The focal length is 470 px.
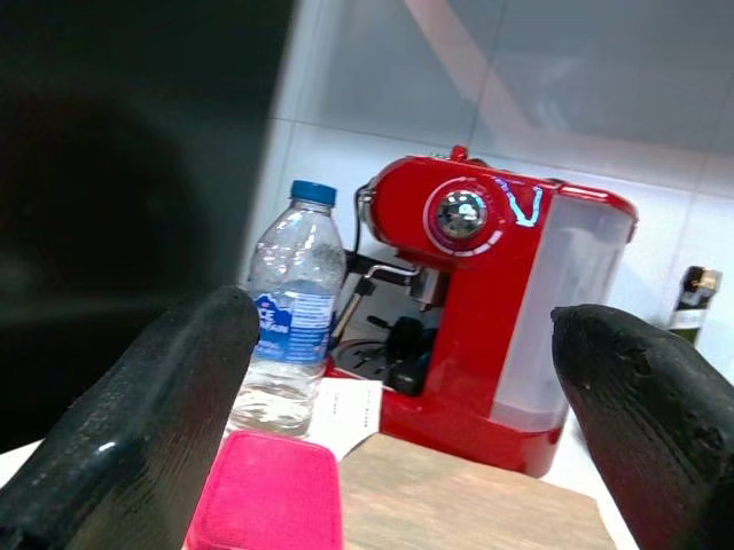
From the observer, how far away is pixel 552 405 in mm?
415

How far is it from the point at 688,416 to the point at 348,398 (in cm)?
39.6

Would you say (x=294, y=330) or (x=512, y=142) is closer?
(x=294, y=330)

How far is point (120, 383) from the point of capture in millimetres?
61

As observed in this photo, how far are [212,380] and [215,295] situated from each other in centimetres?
1.7

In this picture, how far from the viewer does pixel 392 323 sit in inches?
25.51

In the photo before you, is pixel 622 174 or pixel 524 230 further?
pixel 622 174

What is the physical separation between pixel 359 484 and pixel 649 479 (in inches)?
12.03

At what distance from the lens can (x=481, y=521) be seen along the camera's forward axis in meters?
0.329

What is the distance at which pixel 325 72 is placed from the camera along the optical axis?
0.716 m

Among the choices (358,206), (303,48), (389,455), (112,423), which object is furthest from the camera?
(303,48)

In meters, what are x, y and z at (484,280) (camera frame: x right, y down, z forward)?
(0.106, 0.010, 0.414)

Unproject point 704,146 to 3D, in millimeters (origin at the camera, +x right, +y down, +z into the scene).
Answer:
(400, -146, 542)

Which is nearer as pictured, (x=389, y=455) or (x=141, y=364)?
(x=141, y=364)

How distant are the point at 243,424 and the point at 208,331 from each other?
248mm

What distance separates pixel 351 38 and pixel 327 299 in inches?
21.68

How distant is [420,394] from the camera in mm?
445

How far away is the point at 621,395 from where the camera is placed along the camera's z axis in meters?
0.075

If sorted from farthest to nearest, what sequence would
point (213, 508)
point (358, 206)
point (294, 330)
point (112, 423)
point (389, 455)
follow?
point (358, 206) → point (389, 455) → point (294, 330) → point (213, 508) → point (112, 423)

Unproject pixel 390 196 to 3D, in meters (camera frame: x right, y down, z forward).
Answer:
(0.024, -0.071, 0.449)

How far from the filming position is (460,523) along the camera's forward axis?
321mm

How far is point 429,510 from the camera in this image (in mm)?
328

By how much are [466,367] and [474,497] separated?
0.109 m
